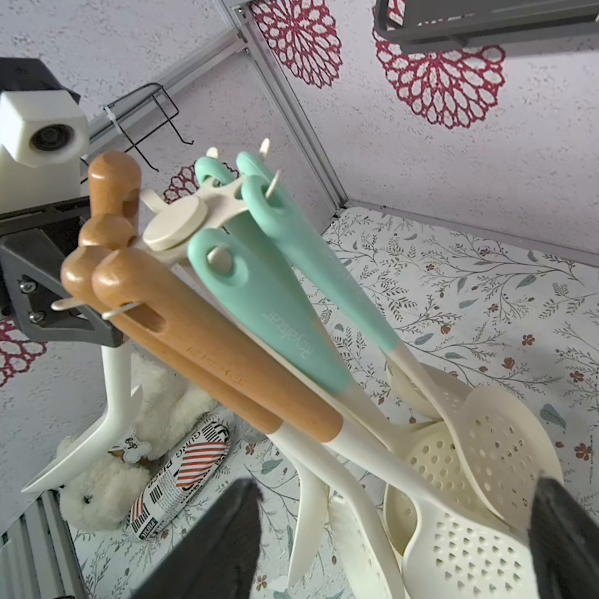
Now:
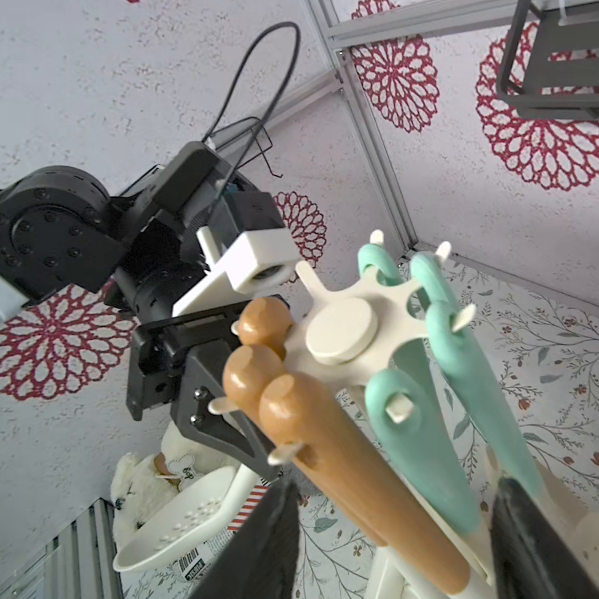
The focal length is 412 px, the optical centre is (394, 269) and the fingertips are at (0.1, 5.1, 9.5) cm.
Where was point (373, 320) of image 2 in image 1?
[202, 208]
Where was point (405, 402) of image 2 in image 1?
[227, 255]
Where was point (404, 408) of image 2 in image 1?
[227, 260]
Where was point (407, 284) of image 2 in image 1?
[236, 180]
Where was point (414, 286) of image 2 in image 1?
[241, 178]
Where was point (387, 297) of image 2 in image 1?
[220, 194]
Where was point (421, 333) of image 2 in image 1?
[241, 208]
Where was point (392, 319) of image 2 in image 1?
[221, 207]
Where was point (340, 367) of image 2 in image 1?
[175, 249]
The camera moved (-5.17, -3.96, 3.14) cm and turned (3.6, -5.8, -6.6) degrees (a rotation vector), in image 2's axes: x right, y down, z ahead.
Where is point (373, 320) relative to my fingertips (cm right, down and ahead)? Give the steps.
In image 1: (202, 208)
Lens distortion: small
Corrected for the turn = (202, 208) rotated by (-3.6, 5.8, 6.6) degrees = (258, 218)
Parallax in x = 258 - 373 = -115 px
Pixels from centre = 258 - 394 = -136 px
Depth = (focal length * move right - pixels from centre * move ahead) / parallax = (412 * (-5.17) - (-136) * 3.14) / (-115) = (-2130.04 - (-427.04)) / (-115) = -1703 / (-115) = 14.8 cm
Right of the camera = (x - centre x) * depth / focal length = (373 - 394) * 14.8 / 412 = -0.8 cm
Down from the camera = (y - centre y) * depth / focal length = (320 - 269) * 14.8 / 412 = 1.8 cm
From the fingertips = (right, down, depth) - fingertips = (-0.8, 1.8, 14.8) - (0.1, 5.1, 9.5) = (-0.9, -3.3, 5.3) cm
Would closing now pinch that exact spot? no
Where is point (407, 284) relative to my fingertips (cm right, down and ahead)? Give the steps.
In image 1: (236, 180)
Lens distortion: small
Corrected for the turn = (236, 180) rotated by (-3.6, 5.8, 6.6) degrees = (293, 195)
Parallax in x = 293 - 407 = -114 px
Pixels from centre = 293 - 394 = -101 px
Depth = (focal length * move right - pixels from centre * move ahead) / parallax = (412 * (-5.17) - (-101) * 3.14) / (-114) = (-2130.04 - (-317.14)) / (-114) = -1812.9 / (-114) = 15.9 cm
Right of the camera = (x - centre x) * depth / focal length = (407 - 394) * 15.9 / 412 = 0.5 cm
Down from the camera = (y - centre y) * depth / focal length = (284 - 269) * 15.9 / 412 = 0.6 cm
From the fingertips = (right, down, depth) - fingertips = (0.5, 0.6, 15.9) - (0.1, 5.1, 9.5) = (0.4, -4.5, 6.4) cm
Would closing now pinch that exact spot? no
